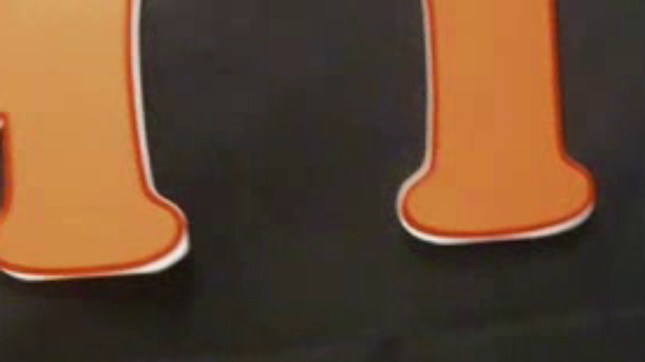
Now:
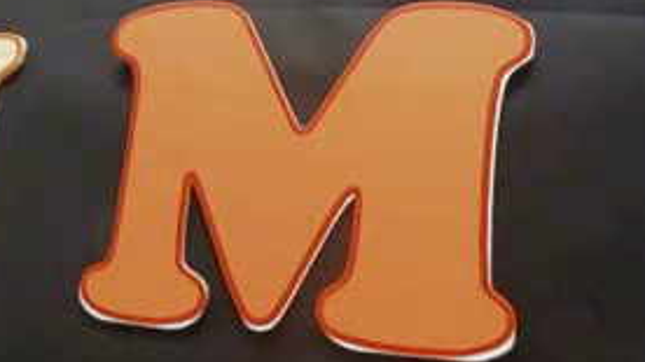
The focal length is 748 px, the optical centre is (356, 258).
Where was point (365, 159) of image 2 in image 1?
[8, 81]
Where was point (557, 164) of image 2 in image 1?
[205, 55]
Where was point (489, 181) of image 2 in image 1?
[135, 83]
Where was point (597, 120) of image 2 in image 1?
[243, 4]
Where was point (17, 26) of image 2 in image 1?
out of view
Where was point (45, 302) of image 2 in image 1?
out of view
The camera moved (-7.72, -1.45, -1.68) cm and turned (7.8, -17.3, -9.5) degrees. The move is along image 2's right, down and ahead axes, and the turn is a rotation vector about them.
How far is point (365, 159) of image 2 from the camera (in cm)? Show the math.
Match in image 1: (8, 81)
Lens distortion: too large to triangulate
Depth by eye ≈ 56.0 cm
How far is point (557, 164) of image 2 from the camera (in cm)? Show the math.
Match in image 1: (205, 55)
Lens distortion: too large to triangulate
Depth by eye ≈ 53.8 cm
